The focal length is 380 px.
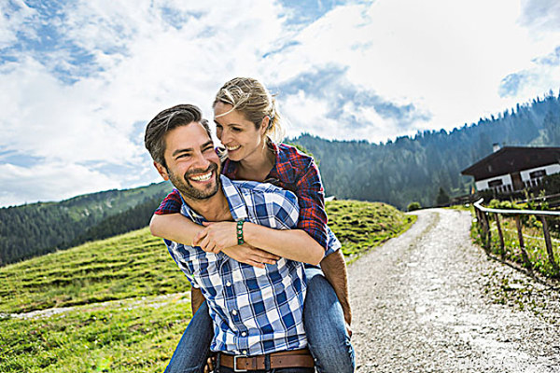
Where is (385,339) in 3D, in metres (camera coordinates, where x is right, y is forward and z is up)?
(1.66, 6.04, -2.43)

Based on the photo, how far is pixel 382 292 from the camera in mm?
9258

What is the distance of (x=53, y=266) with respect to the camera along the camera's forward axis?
29.3 m

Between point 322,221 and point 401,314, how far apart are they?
565 cm

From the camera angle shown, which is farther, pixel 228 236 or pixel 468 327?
pixel 468 327

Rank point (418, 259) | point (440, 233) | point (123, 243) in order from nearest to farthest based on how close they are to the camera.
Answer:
point (418, 259)
point (440, 233)
point (123, 243)

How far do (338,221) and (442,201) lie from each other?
41.5 m

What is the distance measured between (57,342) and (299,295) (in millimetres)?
9957

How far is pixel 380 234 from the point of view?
23.0 m

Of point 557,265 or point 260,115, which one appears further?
point 557,265

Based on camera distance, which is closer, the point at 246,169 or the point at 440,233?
the point at 246,169

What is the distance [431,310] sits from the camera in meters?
7.15

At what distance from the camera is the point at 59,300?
61.3 feet

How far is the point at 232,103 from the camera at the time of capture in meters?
2.69

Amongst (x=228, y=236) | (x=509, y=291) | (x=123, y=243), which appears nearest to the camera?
(x=228, y=236)

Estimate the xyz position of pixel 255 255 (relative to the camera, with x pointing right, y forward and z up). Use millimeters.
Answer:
(-147, 2264, -407)

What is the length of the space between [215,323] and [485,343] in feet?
14.0

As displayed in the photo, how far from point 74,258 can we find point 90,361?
2727 centimetres

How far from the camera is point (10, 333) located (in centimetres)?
1114

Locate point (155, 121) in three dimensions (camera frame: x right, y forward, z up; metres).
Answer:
(-0.81, 2.46, 0.42)

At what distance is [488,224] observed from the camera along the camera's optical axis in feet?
43.3

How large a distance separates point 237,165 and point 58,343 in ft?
31.2

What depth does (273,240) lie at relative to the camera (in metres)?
2.19
